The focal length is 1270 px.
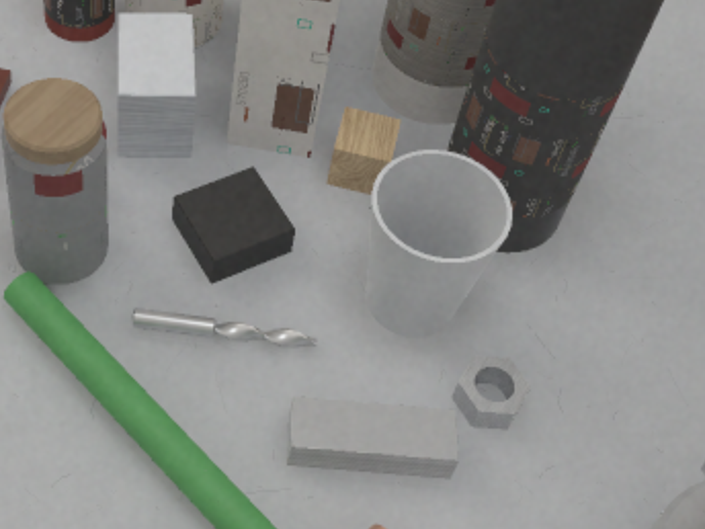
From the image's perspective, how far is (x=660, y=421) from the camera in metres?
0.817

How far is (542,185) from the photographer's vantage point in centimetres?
81.3

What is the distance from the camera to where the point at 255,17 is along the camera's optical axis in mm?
787

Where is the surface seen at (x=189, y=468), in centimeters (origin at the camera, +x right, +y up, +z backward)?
(-9.3, -11.6, -72.2)

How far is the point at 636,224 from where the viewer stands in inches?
35.55

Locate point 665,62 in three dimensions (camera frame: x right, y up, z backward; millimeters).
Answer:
(238, 155, -998)

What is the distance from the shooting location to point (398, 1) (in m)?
0.863

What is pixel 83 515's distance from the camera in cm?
72.2

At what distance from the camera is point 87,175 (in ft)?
2.365

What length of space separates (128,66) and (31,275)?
0.157 metres

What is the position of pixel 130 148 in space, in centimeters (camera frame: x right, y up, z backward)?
(-15.3, 8.0, -86.3)

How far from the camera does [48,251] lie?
768mm

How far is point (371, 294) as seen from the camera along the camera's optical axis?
2.659ft
